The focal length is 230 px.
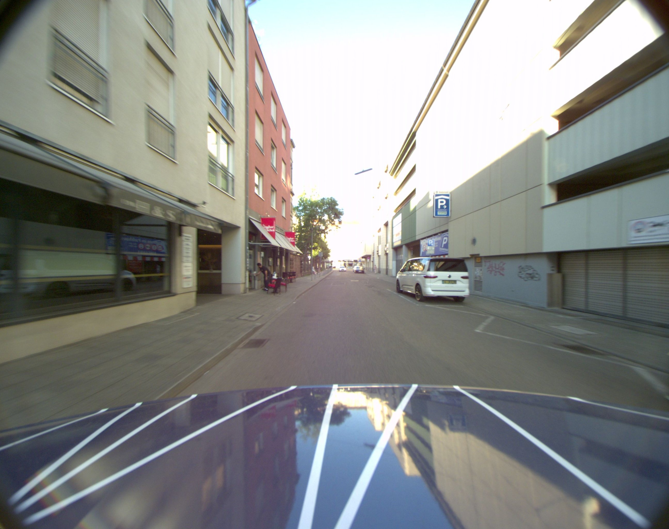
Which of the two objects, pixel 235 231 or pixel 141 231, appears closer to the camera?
pixel 141 231

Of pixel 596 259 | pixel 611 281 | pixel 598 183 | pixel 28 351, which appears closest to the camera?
pixel 28 351

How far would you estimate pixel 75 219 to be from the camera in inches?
273

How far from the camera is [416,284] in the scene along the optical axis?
10.1 metres

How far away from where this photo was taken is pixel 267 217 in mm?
14049

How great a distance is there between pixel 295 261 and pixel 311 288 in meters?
7.77

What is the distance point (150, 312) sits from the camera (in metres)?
5.60

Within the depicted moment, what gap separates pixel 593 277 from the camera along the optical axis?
7.16 m

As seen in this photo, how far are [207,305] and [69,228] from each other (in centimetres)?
433

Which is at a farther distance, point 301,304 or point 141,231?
point 301,304

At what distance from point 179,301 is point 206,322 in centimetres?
109

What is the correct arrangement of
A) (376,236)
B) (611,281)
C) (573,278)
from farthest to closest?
1. (376,236)
2. (573,278)
3. (611,281)

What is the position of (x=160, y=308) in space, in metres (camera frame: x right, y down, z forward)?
(-4.42, 1.05, 5.93)

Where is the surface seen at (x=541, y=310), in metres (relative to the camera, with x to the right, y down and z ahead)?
(7.47, 1.59, 8.53)

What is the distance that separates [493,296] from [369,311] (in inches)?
274

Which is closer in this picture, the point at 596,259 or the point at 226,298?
the point at 596,259

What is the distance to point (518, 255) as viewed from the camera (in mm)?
9417

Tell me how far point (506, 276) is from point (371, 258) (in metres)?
45.2

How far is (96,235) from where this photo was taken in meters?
6.96

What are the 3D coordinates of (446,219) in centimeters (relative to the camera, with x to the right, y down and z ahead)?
(755, -326, 1599)

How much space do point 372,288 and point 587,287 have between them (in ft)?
34.7

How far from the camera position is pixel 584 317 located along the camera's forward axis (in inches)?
287

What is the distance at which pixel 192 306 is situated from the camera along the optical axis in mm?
7151
